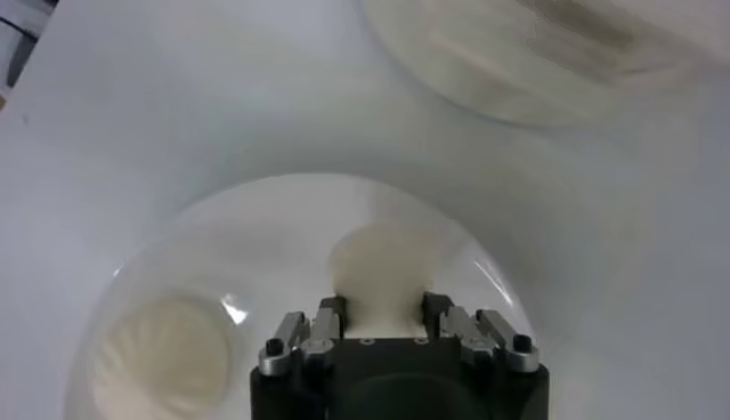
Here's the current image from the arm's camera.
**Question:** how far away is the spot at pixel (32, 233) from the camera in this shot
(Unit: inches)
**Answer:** 10.3 in from the camera.

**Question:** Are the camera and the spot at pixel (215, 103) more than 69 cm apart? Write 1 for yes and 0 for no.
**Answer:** 0

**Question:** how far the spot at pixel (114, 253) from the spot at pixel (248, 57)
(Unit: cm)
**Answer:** Around 17.2 cm.

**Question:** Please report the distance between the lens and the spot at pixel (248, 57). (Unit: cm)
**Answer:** That's 28.0 cm.

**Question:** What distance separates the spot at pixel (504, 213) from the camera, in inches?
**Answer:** Maybe 11.3 in.

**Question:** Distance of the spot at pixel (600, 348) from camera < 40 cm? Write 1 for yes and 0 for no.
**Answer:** 1

